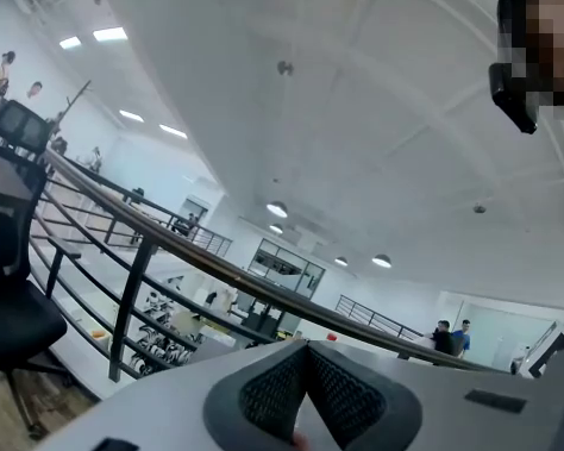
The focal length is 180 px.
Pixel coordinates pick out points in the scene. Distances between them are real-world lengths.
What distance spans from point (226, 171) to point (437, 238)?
5.679 m

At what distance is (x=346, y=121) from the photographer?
2.809 metres

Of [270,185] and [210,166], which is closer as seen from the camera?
[210,166]

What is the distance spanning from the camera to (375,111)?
2344mm

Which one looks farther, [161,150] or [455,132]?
[161,150]

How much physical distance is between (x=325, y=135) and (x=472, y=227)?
3.851 m

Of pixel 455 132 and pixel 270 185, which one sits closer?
pixel 455 132

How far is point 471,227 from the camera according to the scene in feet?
9.156

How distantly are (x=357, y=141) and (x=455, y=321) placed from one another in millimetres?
5452

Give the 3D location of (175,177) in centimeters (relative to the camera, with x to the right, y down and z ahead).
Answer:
(-324.8, -150.3, 523.0)

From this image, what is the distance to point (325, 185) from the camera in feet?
15.112

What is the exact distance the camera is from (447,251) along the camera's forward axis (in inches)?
132.28

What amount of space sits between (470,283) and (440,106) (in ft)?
11.515

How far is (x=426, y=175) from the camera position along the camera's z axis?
2.696 metres

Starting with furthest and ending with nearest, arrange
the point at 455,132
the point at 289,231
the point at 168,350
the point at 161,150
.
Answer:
the point at 289,231
the point at 161,150
the point at 168,350
the point at 455,132

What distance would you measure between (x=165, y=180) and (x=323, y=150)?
461.1 centimetres

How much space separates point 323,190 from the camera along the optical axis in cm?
488.3

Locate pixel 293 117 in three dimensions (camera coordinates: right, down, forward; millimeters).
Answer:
(171, -2069, 3252)

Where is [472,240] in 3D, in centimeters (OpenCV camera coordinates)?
(427.8, 18.8, 277.0)

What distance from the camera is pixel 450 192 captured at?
257.9 centimetres

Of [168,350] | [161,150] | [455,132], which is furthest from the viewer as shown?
[161,150]

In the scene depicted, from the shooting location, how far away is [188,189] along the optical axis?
5.261 m

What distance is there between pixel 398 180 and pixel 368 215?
1.632 metres
